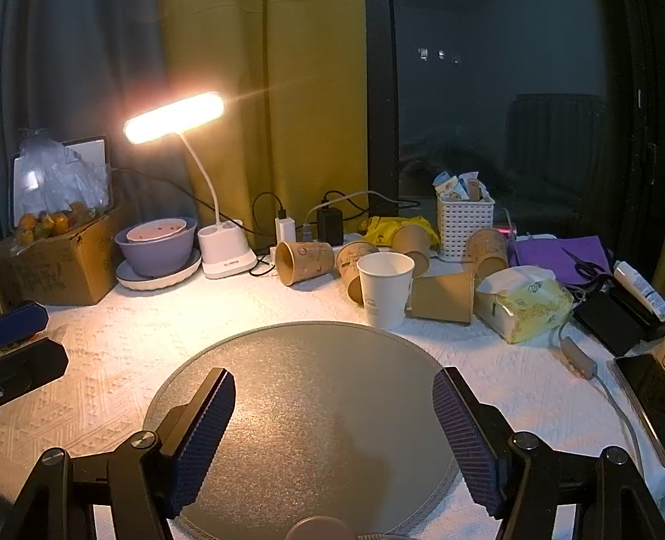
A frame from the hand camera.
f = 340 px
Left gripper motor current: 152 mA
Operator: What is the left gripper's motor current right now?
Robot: 152 mA
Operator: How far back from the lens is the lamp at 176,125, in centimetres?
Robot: 42.9 cm
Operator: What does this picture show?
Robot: It shows a robot's black grippers over a round gray mat on a cluttered table lit by a desk lamp.
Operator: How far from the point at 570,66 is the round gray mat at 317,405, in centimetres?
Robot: 107.4 cm
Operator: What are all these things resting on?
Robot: They are on a table covered with a white, textured cloth.
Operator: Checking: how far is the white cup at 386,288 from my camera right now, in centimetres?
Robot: 39.7 cm
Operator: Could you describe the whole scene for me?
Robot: A table with a white cloth stands by a dark window and curtains, with a round gray mat at the front and black gripper fingers reaching in from the edges. Behind the mat are a lit desk lamp, a white paper cup, several brown cups, a purple bowl and a tissue pack. A cardboard box with a plastic bag of fruit sits at the left, and the right side is cluttered with cables and dark items.
